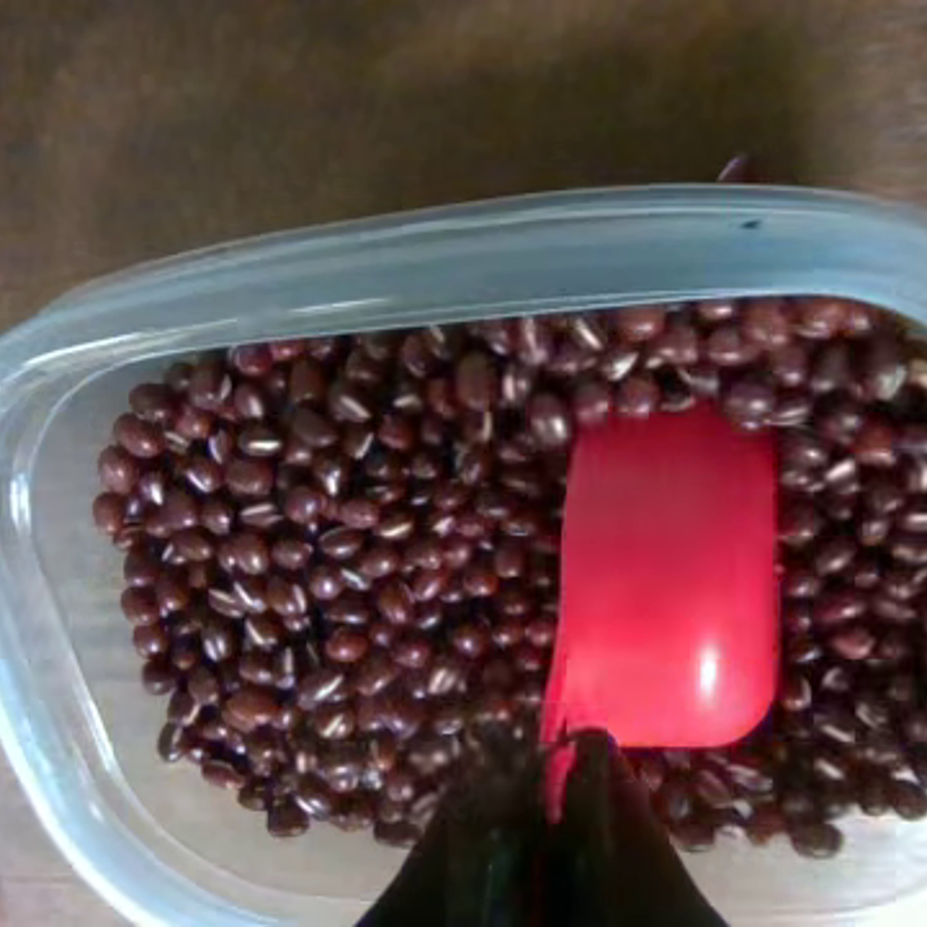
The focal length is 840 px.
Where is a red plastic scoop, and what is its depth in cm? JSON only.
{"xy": [665, 634], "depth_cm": 11.4}
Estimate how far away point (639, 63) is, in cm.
15.0
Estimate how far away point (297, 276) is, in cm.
9.9
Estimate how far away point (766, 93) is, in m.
0.15
